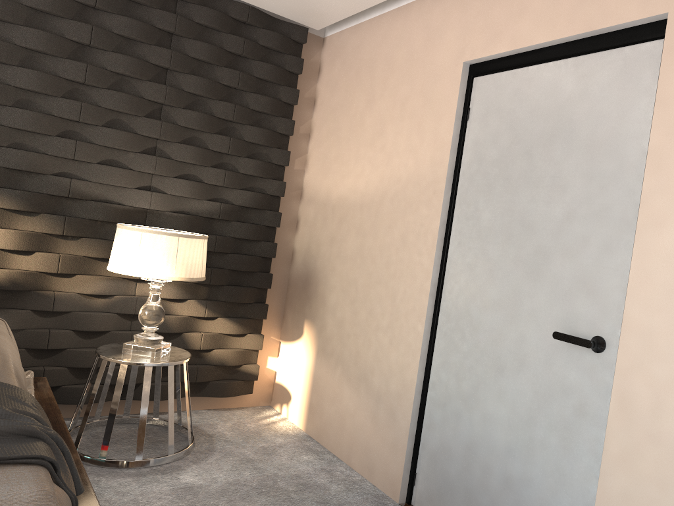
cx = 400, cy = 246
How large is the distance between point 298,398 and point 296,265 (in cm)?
86

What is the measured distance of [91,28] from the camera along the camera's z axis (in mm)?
2985

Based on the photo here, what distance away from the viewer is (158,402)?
3.23m

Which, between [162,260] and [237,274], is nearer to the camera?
[162,260]

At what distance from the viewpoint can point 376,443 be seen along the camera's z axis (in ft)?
9.55

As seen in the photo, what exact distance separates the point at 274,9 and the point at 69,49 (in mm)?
1161

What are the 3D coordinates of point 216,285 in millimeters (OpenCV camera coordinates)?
(-1127, 235, 3548)

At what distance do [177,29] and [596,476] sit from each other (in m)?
3.04

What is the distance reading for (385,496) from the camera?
2.78m

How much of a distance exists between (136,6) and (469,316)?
8.00ft

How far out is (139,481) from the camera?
2.57m

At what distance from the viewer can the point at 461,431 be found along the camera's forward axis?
2520 millimetres

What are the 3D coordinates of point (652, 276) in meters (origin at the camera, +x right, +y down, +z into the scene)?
(0.80, 0.09, 1.85)

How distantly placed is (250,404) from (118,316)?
3.47 ft

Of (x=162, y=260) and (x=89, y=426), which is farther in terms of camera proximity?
(x=89, y=426)

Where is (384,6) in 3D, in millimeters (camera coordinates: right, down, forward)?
(-94, -1381, 3321)

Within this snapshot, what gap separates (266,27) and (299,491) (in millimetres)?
2669

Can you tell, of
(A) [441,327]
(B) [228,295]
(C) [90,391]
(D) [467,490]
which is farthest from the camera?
(B) [228,295]

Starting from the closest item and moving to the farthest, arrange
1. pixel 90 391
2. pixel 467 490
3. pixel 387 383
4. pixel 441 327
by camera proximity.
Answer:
pixel 467 490, pixel 441 327, pixel 387 383, pixel 90 391

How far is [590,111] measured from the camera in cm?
217

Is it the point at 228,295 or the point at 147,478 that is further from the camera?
the point at 228,295

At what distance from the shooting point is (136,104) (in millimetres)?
3155

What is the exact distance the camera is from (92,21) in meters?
3.02
